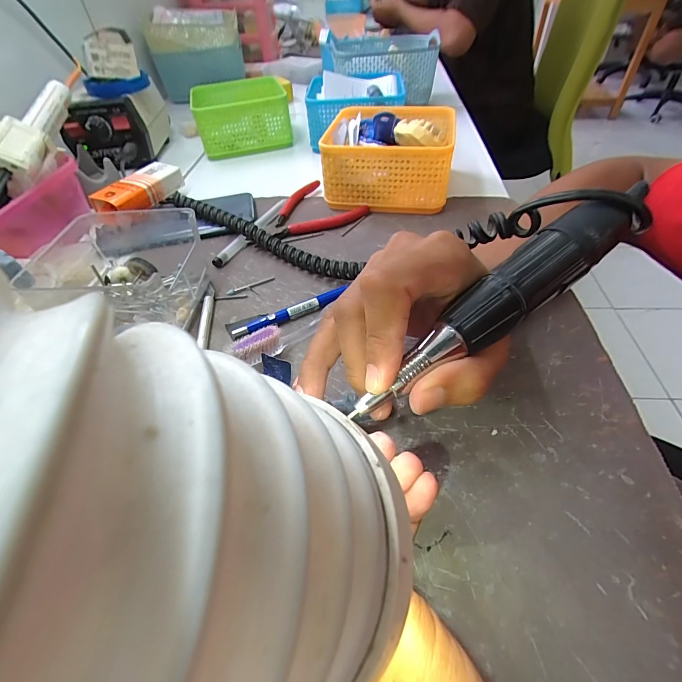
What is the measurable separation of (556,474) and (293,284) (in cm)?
22.7

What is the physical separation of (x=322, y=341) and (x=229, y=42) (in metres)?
0.794

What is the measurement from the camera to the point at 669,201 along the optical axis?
0.279m

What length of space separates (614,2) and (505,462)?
4.286 ft

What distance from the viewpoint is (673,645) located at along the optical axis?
14.2 cm

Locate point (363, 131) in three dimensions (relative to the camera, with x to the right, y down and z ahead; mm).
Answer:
(26, -238, 411)

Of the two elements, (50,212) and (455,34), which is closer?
(50,212)

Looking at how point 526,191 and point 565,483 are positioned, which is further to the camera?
point 526,191

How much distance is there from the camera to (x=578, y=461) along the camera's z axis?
0.193m

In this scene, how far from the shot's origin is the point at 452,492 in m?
0.186

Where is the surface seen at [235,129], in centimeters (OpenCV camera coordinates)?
(-14.3, -28.7, 49.3)

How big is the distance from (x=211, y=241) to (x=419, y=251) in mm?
276

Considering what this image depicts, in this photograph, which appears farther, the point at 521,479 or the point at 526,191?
the point at 526,191

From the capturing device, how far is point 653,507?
0.578ft

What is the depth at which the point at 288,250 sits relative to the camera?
324 millimetres

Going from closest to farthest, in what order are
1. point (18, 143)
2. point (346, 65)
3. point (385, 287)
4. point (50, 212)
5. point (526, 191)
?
point (385, 287) < point (18, 143) < point (50, 212) < point (346, 65) < point (526, 191)

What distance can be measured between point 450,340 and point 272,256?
22.4 centimetres

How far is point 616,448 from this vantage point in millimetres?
196

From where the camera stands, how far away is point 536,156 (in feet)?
3.946

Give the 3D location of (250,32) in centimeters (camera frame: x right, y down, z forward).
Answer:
(-22.2, -75.4, 88.6)

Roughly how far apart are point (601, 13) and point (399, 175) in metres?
1.056

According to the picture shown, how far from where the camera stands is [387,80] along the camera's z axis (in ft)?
1.623

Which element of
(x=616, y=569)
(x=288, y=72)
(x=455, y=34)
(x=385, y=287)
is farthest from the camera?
(x=455, y=34)
